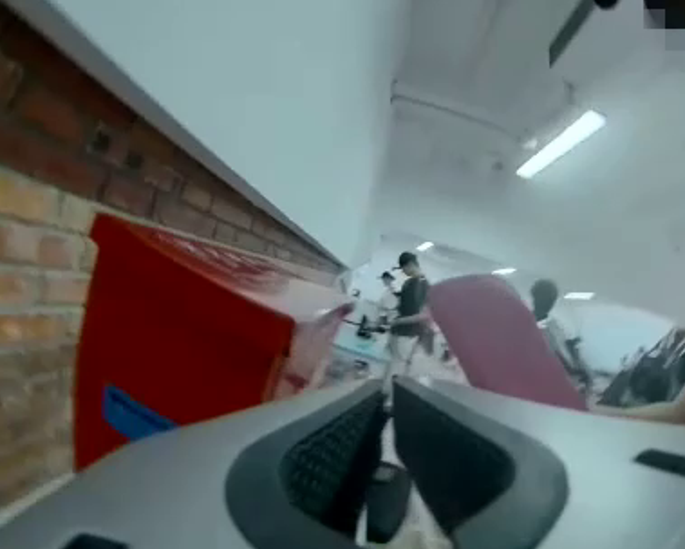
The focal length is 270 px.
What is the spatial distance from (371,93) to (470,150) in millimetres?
1941

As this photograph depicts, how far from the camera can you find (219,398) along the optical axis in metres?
0.179

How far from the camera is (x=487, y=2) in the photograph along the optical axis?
1.063 meters

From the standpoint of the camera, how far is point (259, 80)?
0.420 m

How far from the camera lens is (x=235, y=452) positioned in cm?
6.3

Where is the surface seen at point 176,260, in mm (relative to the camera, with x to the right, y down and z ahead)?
(-109, -7, 170)

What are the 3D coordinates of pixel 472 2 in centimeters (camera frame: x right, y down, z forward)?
(76.5, -172.7, 110.7)

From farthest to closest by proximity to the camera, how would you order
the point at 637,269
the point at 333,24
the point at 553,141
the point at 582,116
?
the point at 637,269 > the point at 553,141 > the point at 582,116 > the point at 333,24

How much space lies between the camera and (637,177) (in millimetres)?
1677

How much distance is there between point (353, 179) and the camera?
1.600m

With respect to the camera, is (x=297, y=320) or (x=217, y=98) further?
(x=217, y=98)

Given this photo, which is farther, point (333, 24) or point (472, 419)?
point (333, 24)

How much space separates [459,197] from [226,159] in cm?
332.8

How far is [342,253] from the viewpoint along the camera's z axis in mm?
2194

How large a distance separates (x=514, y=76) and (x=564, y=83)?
1.357ft

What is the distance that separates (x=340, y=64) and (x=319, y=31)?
0.230 meters

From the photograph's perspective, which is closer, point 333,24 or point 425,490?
point 425,490

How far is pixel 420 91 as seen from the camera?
181.8cm

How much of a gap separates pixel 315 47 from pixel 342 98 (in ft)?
1.146

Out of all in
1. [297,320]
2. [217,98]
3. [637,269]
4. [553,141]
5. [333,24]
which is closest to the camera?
[297,320]

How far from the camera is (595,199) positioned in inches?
92.25

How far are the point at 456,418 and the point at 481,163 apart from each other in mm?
3456

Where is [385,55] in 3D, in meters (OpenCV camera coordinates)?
(0.203, -1.212, 1.215)
